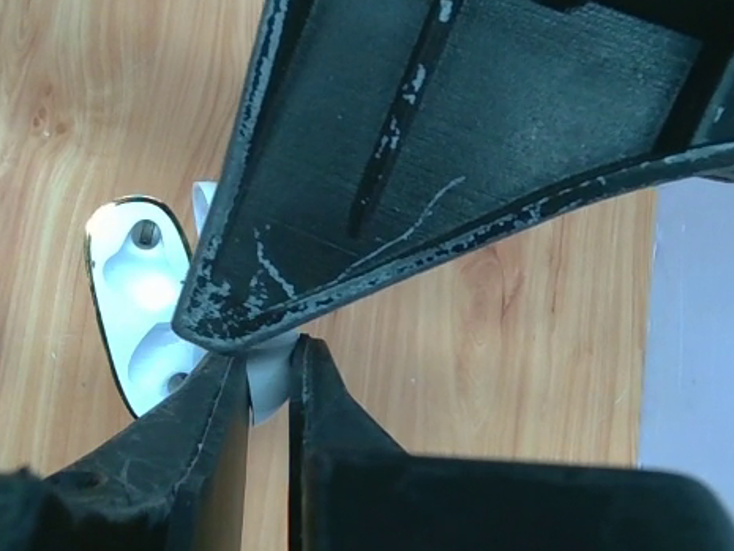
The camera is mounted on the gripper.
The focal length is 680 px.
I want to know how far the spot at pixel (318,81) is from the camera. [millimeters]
103 millimeters
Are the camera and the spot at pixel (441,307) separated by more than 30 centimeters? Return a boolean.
True
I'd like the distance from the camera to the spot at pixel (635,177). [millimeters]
98 millimeters
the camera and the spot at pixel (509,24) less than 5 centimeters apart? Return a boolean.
False
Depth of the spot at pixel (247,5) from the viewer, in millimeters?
365 millimeters
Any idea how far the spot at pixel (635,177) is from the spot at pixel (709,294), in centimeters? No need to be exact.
44 centimeters
